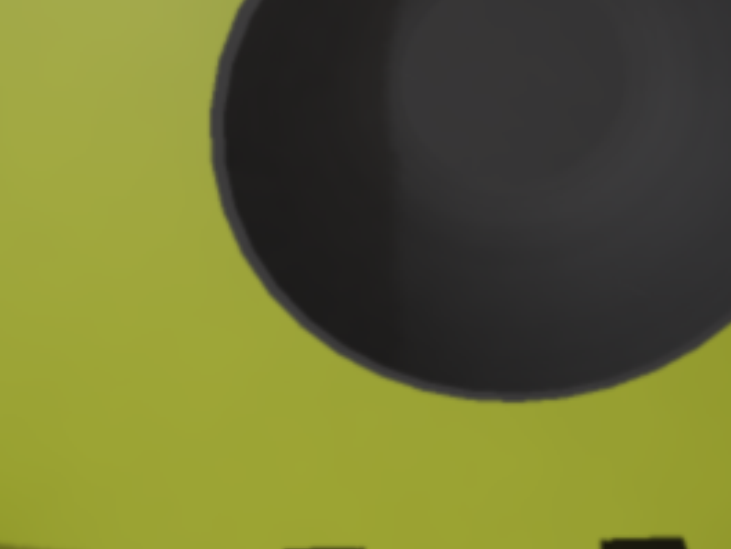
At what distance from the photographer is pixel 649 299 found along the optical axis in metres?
0.31

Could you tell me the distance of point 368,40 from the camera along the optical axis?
0.30m

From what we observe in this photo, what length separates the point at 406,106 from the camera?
0.31 metres

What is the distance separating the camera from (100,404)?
0.37 metres

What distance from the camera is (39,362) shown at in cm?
36.2

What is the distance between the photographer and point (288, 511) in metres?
0.39

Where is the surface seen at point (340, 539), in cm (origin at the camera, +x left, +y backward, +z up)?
(0.8, -39.7, -8.7)

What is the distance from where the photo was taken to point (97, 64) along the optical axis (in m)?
0.31

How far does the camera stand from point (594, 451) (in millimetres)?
373

